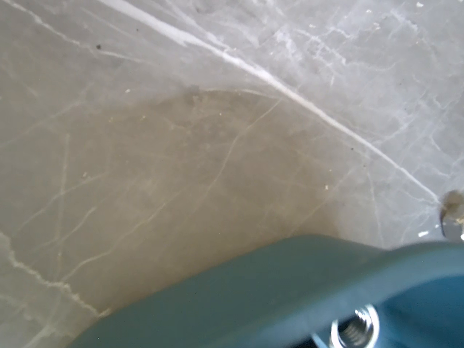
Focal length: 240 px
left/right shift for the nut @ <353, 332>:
5.5 cm to the right
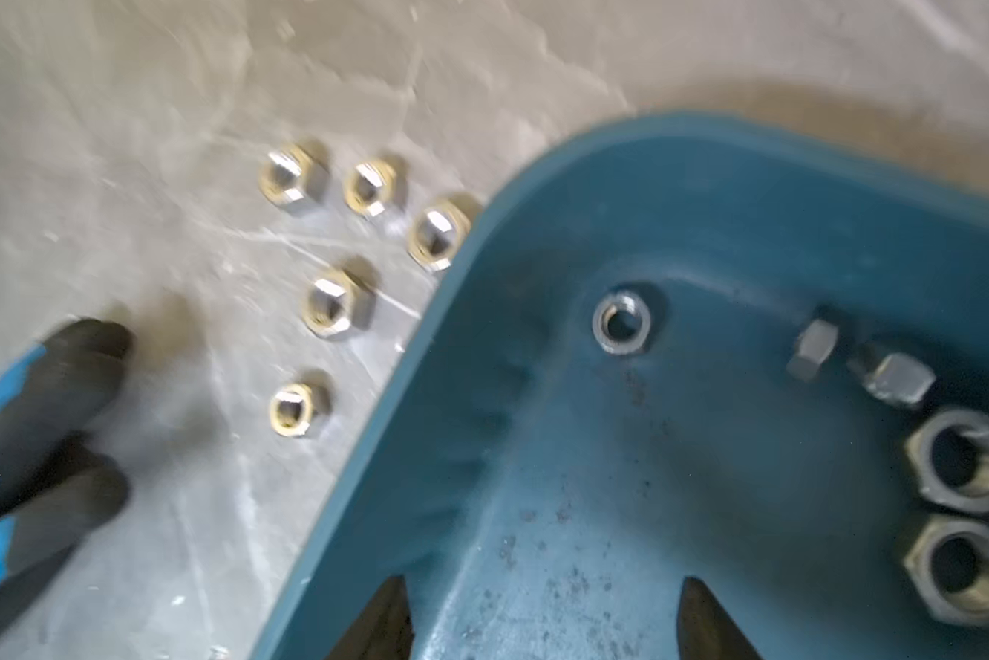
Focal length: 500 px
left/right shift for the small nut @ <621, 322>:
2.8 cm to the right
